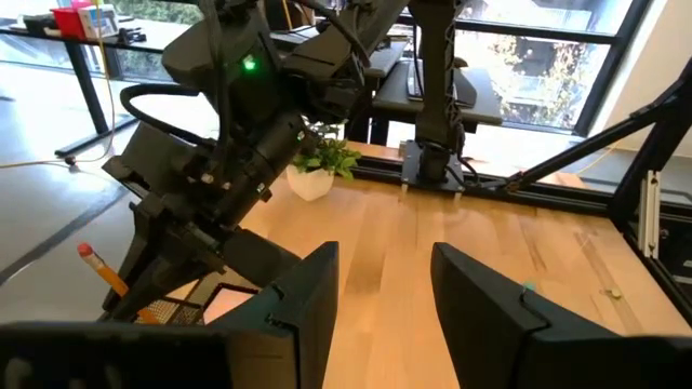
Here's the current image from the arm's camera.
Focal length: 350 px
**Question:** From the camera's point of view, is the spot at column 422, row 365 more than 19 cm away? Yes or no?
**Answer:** yes

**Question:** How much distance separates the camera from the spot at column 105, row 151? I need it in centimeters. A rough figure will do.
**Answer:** Maybe 242 cm.

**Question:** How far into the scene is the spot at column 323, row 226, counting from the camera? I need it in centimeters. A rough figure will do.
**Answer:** It's roughly 60 cm from the lens.

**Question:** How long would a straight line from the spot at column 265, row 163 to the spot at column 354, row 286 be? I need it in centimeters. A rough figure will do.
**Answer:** Approximately 27 cm.

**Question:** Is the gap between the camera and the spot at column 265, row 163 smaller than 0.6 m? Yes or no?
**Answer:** yes

